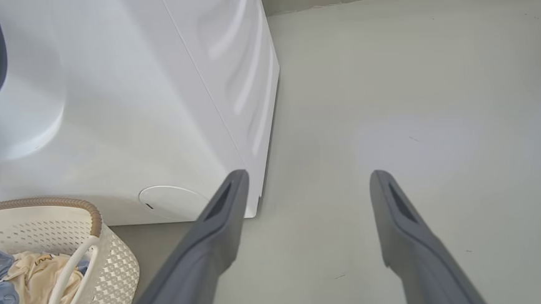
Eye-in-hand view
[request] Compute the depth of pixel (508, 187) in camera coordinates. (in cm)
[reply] I'd estimate 39.1 cm.
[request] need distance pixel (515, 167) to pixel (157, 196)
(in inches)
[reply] Approximately 19.7 in.
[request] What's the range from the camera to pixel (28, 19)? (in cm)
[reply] The depth is 24.2 cm.
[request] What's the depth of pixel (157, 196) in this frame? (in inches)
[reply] About 17.1 in.
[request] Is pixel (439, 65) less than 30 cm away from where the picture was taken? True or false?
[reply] false
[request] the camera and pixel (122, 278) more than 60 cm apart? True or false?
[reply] false
